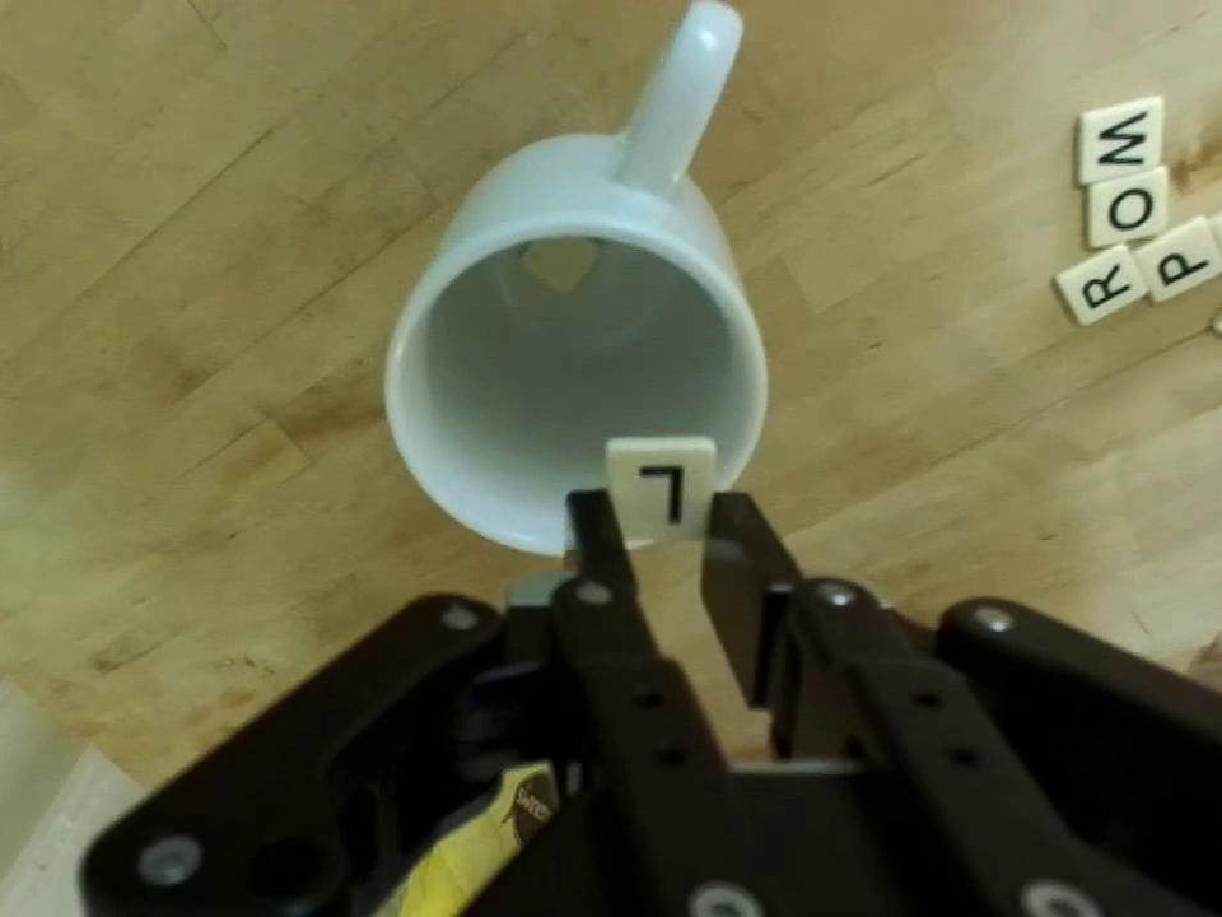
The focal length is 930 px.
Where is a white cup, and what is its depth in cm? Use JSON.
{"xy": [577, 368], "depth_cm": 28.6}
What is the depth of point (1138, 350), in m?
0.279
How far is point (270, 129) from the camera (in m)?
0.277
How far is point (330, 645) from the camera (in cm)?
39.0
